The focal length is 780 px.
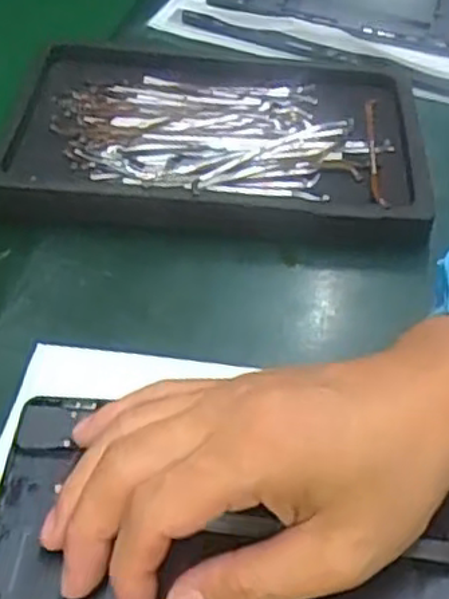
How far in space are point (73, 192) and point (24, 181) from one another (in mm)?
28

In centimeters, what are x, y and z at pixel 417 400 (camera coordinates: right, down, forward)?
(7.1, 3.7, 28.1)

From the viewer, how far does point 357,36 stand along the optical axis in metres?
0.558

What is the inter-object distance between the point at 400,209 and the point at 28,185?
19.9 cm

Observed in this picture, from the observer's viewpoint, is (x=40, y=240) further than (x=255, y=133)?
No

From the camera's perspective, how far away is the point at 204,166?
0.443m

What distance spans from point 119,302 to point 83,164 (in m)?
0.092

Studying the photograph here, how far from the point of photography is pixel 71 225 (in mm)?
423

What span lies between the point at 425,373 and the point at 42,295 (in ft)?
0.652

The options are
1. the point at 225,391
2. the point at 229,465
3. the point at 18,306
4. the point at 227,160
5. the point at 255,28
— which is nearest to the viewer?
the point at 229,465

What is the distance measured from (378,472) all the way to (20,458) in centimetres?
15.4

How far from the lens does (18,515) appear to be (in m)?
0.317

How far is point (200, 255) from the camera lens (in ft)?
1.381

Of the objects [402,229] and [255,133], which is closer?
[402,229]

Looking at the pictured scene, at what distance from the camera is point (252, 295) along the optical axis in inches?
15.64

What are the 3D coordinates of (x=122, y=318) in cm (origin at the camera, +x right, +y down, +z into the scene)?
(-5.0, 0.9, 38.9)

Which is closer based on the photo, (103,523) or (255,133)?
(103,523)

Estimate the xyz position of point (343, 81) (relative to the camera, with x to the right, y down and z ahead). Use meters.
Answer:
(0.082, -0.150, 0.519)

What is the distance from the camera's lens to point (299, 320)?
38.9 cm

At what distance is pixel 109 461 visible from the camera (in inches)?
11.02

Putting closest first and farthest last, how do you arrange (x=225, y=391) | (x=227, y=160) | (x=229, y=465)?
(x=229, y=465)
(x=225, y=391)
(x=227, y=160)

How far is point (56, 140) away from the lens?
45.1cm

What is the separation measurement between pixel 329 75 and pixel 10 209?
23.6 cm
